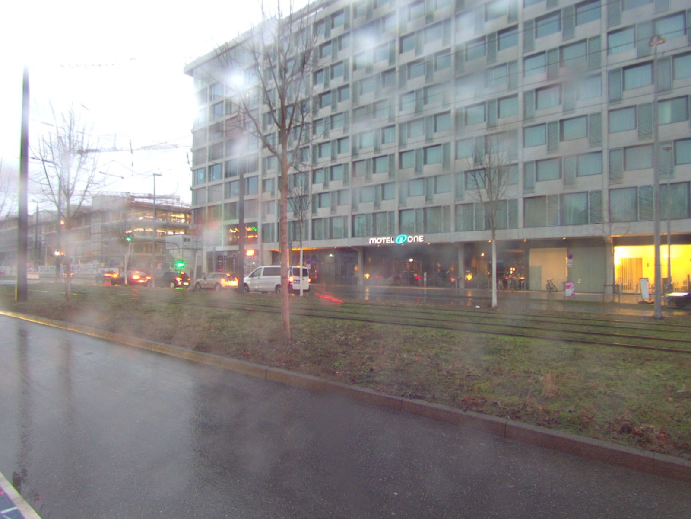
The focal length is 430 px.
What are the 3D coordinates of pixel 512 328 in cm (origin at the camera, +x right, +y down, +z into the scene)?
(369, 149, 987)

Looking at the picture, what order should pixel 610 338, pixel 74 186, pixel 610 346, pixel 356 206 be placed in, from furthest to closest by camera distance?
pixel 356 206 > pixel 74 186 > pixel 610 338 > pixel 610 346

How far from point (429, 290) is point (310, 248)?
1524 cm

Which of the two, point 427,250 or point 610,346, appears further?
point 427,250

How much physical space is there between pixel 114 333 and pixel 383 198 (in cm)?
3772

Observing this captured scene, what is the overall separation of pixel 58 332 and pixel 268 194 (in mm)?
46017

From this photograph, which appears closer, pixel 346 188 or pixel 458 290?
pixel 458 290

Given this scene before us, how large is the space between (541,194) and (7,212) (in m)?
35.5

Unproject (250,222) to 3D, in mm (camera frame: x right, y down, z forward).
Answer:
(-13306, -4947, 59278)

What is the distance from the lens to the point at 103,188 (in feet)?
46.5

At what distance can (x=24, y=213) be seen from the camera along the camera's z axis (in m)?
16.7

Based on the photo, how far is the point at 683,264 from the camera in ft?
104

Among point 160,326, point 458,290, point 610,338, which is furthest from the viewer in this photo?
point 458,290

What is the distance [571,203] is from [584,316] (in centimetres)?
1775

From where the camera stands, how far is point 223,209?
63.2 metres

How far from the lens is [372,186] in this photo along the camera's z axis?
44892 millimetres

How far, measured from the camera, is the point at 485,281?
125ft

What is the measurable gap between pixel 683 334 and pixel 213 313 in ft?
37.2

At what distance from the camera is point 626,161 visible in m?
32.1

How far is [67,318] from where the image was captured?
1095cm

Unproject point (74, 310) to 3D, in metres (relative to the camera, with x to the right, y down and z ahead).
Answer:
(-8.78, 1.61, 13.41)

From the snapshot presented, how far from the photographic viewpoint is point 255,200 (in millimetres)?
58923

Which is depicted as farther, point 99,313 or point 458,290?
point 458,290
